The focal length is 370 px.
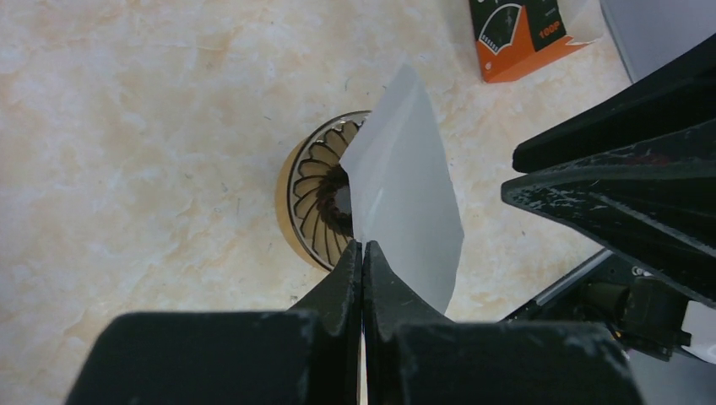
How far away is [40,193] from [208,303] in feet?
0.633

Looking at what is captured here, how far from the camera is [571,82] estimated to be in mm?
529

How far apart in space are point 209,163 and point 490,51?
0.367m

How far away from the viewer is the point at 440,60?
0.472m

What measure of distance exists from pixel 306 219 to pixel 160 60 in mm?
283

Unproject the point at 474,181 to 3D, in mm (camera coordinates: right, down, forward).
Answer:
(146, -27, 480)

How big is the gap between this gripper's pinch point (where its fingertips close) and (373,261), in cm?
3.2

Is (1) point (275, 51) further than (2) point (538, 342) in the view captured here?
Yes

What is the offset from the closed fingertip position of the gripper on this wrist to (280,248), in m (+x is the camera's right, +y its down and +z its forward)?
(-0.094, 0.032, 0.262)

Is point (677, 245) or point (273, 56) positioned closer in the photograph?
point (677, 245)

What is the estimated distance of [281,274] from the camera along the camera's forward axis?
0.411m

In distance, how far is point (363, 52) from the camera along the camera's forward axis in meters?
0.445

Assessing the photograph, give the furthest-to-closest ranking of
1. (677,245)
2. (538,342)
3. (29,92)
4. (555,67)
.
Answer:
(555,67), (29,92), (677,245), (538,342)

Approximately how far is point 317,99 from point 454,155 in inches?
7.38

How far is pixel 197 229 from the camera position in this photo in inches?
15.30

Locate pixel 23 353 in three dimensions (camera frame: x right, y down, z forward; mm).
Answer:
(-324, 144, 344)

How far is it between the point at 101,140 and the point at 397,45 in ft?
1.143

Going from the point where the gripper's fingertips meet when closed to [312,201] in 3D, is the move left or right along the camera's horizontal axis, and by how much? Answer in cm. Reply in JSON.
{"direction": "left", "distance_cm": 3.6}

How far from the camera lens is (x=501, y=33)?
438mm

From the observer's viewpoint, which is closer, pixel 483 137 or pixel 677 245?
pixel 677 245

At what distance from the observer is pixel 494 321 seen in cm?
46.5

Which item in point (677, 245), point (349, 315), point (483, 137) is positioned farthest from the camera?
point (483, 137)

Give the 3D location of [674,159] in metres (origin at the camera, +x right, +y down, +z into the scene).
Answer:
(0.079, -0.011, 0.092)

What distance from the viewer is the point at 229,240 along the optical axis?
39.7cm

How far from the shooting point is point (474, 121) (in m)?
0.483

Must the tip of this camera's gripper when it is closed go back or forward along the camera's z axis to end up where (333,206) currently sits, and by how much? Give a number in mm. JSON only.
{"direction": "forward", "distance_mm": 145}
